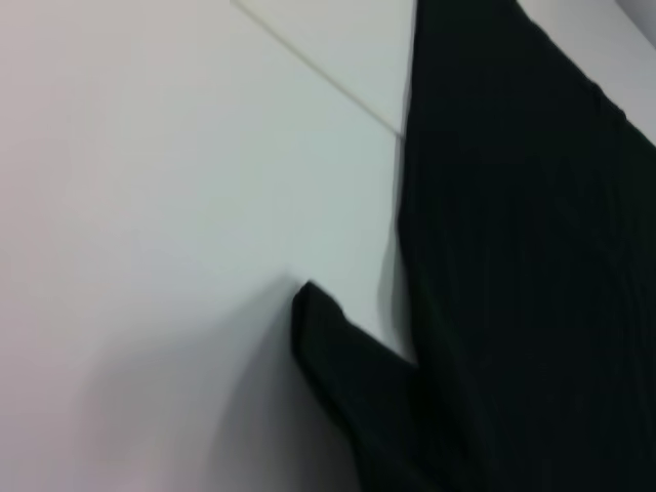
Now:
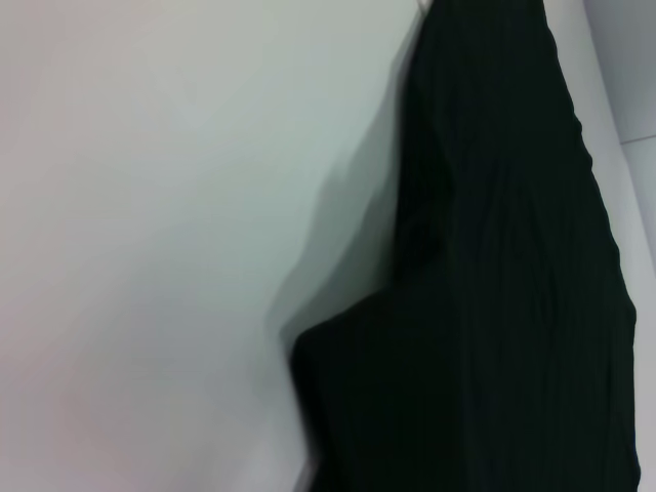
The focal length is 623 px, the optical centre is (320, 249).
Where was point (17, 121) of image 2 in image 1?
[173, 469]
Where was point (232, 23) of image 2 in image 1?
[265, 292]
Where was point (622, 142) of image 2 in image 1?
out of view
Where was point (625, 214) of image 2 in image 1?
out of view
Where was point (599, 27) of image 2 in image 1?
out of view
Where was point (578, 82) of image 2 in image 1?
[591, 41]
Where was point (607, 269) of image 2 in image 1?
out of view
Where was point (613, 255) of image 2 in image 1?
out of view
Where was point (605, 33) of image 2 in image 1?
out of view
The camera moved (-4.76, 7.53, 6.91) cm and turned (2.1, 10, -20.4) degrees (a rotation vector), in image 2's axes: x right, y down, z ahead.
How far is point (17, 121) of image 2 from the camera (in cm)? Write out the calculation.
In image 1: (173, 469)
Lens distortion: small
Corrected for the turn = (173, 469) rotated by (-2.1, -10, 20.4) degrees = (-28, 420)
Parallax in y = 420 − 121 = 299 px
Pixels from centre = 420 − 249 = 171 px
Depth = (focal length × move down − pixels from centre × move ahead) ÷ parallax = (623 × 7.53 − 171 × 6.91) ÷ 299 = (4691.19 − 1181.61) ÷ 299 = 3509.58 ÷ 299 = 11.7 cm
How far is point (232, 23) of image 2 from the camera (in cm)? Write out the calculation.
In image 1: (265, 292)
Lens distortion: small
Corrected for the turn = (265, 292) rotated by (-2.1, -10, 20.4) degrees = (138, 274)
Parallax in y = 274 − 23 = 251 px
Pixels from centre = 274 − 249 = 25 px
Depth = (focal length × move down − pixels from centre × move ahead) ÷ parallax = (623 × 7.53 − 25 × 6.91) ÷ 251 = (4691.19 − 172.75) ÷ 251 = 4518.44 ÷ 251 = 18.0 cm
